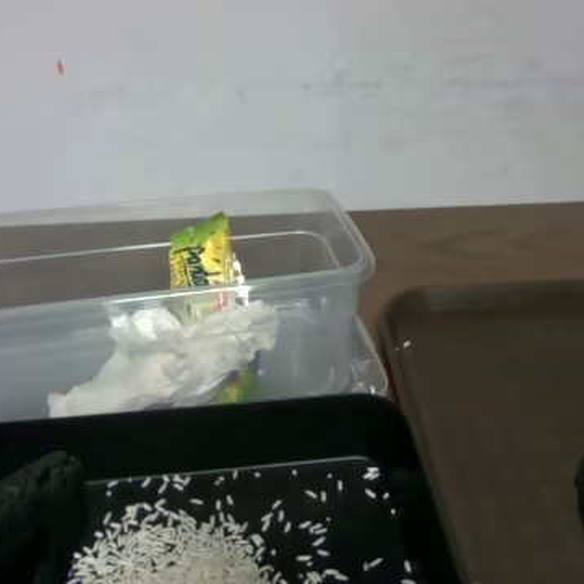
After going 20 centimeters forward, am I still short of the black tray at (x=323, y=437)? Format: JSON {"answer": false}
